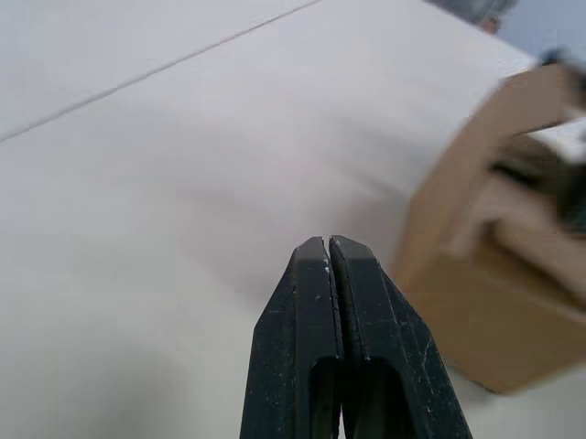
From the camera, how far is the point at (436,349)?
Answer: Somewhere near 61 mm.
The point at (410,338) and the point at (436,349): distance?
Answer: Around 5 mm, point to point.
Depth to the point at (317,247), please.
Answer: About 82 mm.
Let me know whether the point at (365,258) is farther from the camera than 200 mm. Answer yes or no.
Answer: no
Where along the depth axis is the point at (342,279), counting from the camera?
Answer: 73 mm from the camera.
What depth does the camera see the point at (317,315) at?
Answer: About 63 mm from the camera.
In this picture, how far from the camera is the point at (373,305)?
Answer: That's 66 mm.
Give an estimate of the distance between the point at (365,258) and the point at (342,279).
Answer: 8 mm or so.
